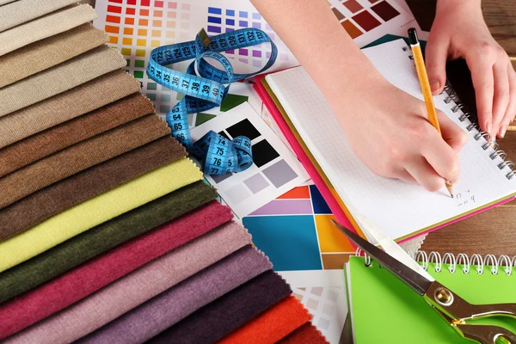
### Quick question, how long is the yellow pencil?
0.150 m.

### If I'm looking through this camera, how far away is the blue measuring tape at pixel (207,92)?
0.787 m.

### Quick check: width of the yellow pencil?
0.006 m.

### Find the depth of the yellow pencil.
0.734 m.

